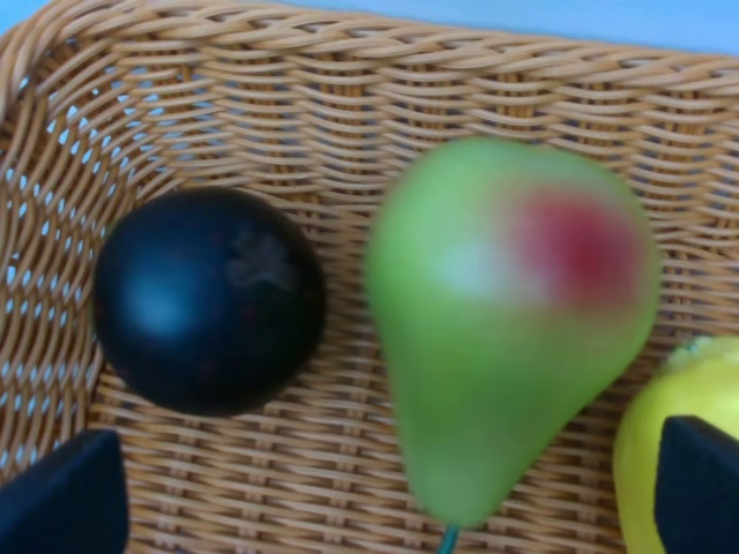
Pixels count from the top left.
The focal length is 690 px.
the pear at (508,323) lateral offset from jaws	right 0.028m
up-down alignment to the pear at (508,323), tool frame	up 0.004m
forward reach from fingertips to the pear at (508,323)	0.046m
